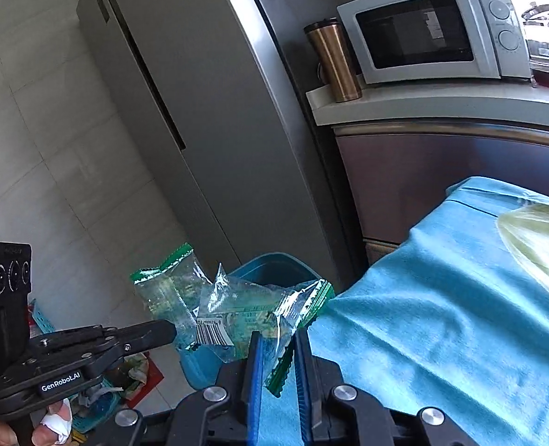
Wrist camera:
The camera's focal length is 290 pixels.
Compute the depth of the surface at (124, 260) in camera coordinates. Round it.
1.21 m.
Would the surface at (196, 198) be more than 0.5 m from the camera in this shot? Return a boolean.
True
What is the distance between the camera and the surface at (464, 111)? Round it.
0.39 m.
